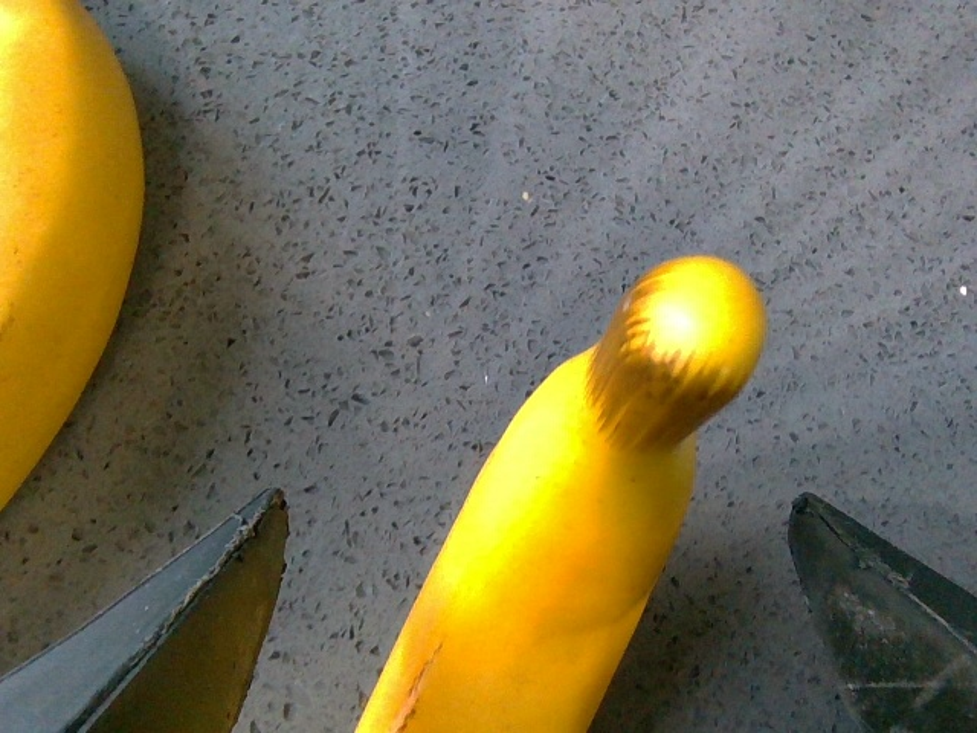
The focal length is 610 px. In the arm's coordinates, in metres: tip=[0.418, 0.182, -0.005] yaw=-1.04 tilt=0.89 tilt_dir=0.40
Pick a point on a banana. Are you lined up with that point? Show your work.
Banana: at (527, 610)
Spot straight below the gripper: (536, 510)
Offset right in the image ~ -0.003 m
Offset up in the image ~ -0.015 m
Image right, in the arm's axes = (cos(yaw), sin(yaw)) = (cos(-1.04), sin(-1.04)) = (0.506, -0.862)
Image up, in the arm's axes = (-sin(yaw), cos(yaw)) = (0.862, 0.506)
Move = offset right * image right + offset up * image up = -0.003 * (0.506, -0.862) + (-0.015) * (0.862, 0.506) = (-0.014, -0.005) m
Target = tip + move = (0.418, 0.182) + (-0.014, -0.005) = (0.404, 0.177) m
Length of the move = sqrt((-0.014)**2 + (-0.005)**2) = 0.015 m
Lined up (within 0.02 m)? 0.015 < 0.02, so yes
